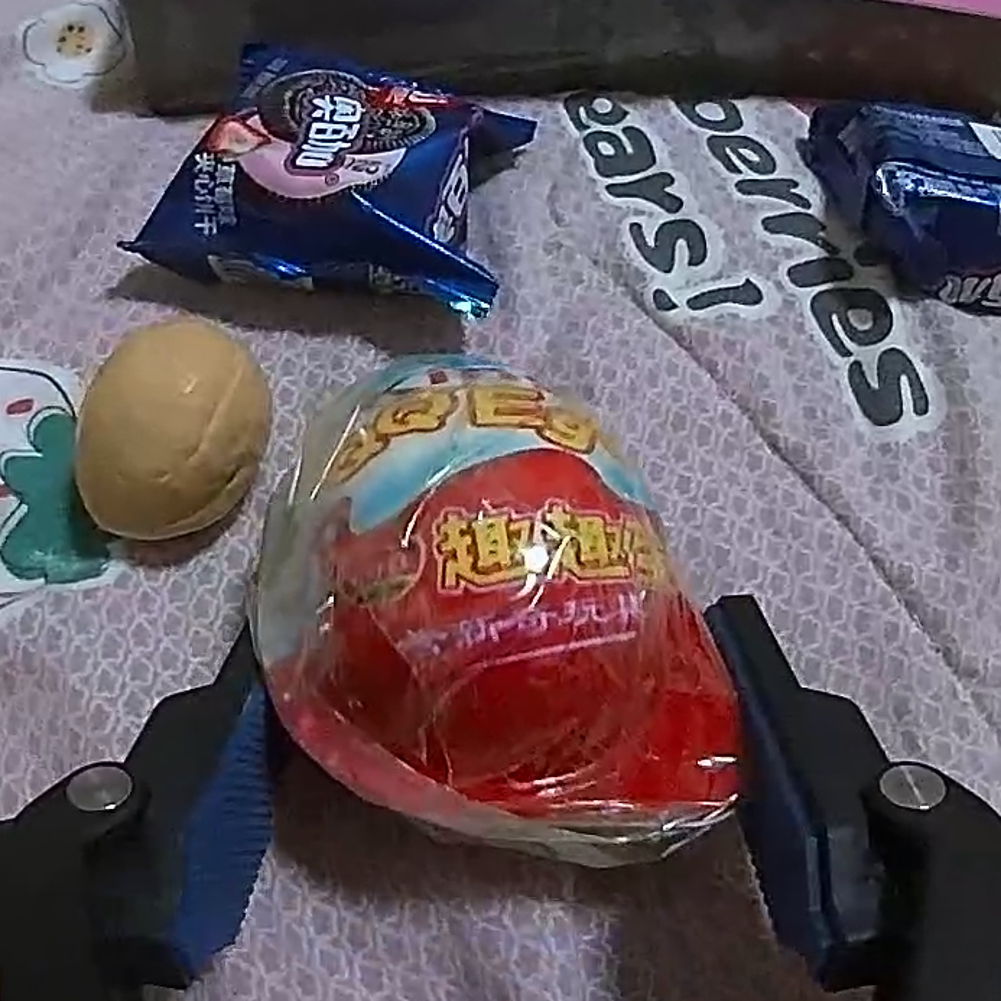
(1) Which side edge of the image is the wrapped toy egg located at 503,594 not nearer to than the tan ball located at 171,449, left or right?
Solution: left
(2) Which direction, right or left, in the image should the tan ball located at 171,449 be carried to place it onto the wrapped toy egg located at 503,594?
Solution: right
